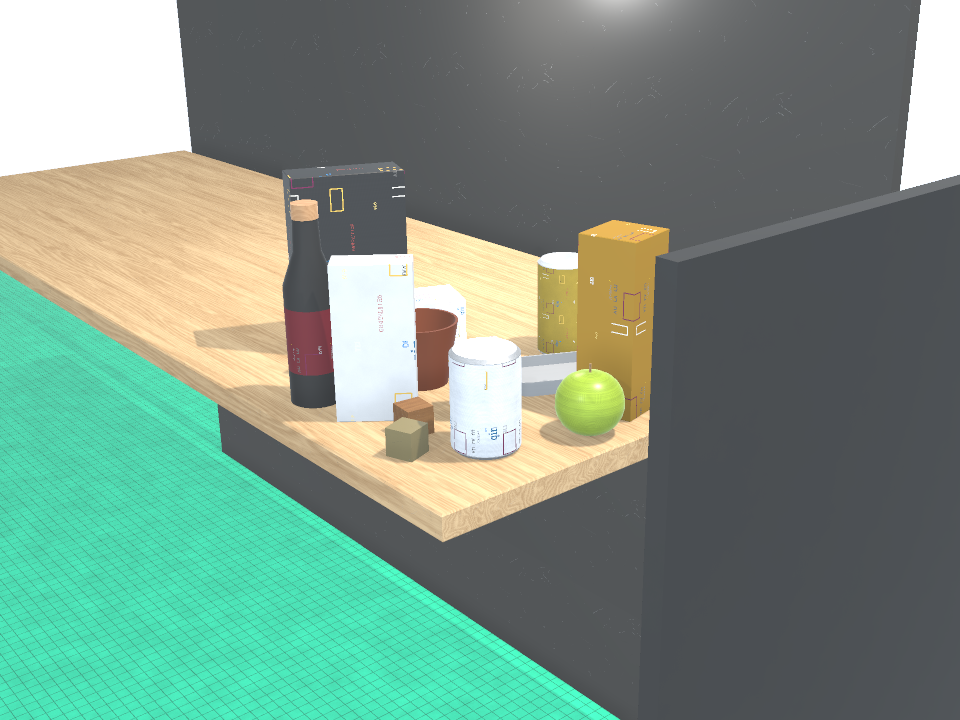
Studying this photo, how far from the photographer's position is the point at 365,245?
1.485 meters

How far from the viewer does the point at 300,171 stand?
1.468m

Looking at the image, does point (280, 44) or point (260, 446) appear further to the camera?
point (260, 446)

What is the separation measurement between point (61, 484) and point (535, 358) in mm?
1923

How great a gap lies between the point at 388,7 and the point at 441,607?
1.180 meters

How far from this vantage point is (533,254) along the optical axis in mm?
1972

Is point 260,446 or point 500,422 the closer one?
point 500,422

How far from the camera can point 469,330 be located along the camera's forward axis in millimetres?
1593

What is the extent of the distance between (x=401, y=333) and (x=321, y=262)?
12.4 centimetres

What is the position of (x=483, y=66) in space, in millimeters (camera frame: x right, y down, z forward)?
(6, -483, 1957)

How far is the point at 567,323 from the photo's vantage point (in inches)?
57.76

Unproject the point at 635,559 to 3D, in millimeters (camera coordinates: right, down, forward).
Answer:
(256, 328, 1954)

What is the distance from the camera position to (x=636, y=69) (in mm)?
1699

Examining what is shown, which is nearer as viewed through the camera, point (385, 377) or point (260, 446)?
point (385, 377)

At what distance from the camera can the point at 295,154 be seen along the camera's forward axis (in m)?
2.494

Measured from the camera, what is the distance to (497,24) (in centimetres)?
190.6

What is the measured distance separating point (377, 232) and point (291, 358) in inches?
9.01
